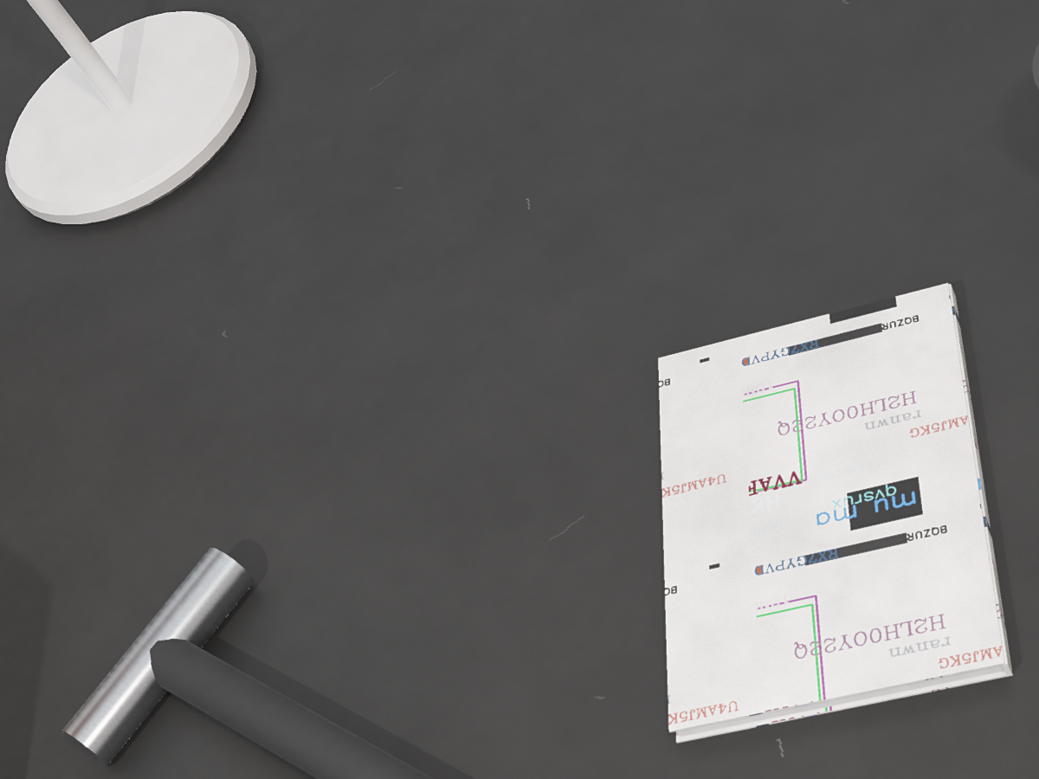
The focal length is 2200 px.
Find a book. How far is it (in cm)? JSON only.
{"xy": [825, 518], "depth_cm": 93.6}
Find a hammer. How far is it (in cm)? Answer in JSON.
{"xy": [217, 688], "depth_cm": 99.3}
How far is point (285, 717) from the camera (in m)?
0.967
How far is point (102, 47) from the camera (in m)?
1.380
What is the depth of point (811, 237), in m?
1.057
